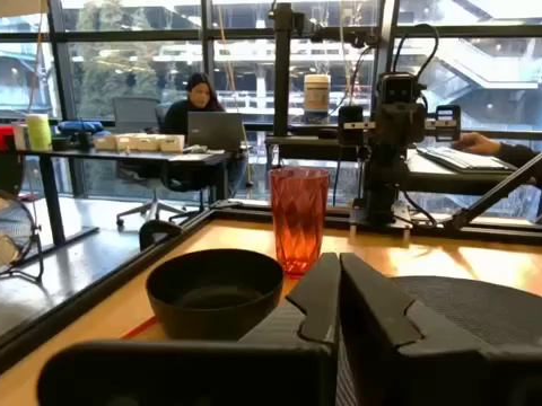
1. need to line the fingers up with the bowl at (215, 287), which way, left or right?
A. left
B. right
A.
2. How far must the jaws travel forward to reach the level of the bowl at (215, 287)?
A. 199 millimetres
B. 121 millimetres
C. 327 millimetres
C.
